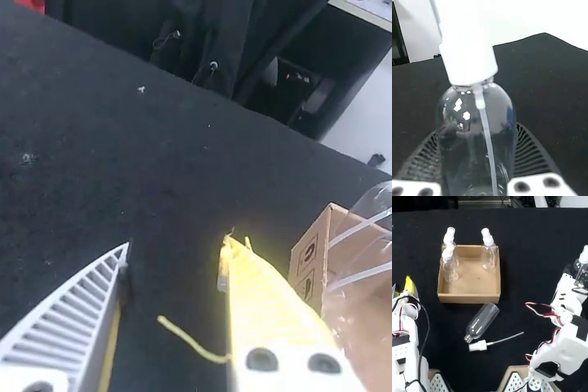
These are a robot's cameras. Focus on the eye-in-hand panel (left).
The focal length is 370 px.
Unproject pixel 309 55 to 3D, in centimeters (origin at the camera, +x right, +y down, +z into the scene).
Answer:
(37.8, -47.2, 127.0)

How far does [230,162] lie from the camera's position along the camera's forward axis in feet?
1.060

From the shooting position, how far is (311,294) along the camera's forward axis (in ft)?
0.666

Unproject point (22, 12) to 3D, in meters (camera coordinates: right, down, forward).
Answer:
(-0.173, -0.182, 0.360)

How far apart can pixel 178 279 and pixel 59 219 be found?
80 mm

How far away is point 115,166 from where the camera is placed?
0.268 metres

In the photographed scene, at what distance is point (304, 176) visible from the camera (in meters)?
0.350

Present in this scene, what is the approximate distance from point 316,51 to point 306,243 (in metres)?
1.175

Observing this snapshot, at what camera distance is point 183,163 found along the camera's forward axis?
0.299 meters

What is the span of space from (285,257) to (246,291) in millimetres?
173

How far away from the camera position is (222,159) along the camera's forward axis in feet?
1.059

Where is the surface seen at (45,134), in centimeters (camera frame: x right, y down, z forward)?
(-10.9, -4.5, 26.4)

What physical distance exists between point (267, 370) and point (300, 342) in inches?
0.44

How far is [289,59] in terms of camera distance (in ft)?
4.272

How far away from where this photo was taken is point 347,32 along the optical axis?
118.9 centimetres

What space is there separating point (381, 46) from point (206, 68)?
3.027 ft

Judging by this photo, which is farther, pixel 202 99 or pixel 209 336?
pixel 202 99

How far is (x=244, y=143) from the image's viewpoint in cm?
35.1

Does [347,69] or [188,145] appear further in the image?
[347,69]

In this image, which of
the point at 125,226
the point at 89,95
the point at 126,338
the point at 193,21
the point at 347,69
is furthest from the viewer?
the point at 347,69

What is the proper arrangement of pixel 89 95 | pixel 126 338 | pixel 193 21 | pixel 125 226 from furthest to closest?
pixel 193 21 > pixel 89 95 > pixel 125 226 > pixel 126 338

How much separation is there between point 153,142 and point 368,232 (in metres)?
0.174

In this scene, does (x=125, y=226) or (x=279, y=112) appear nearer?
(x=125, y=226)
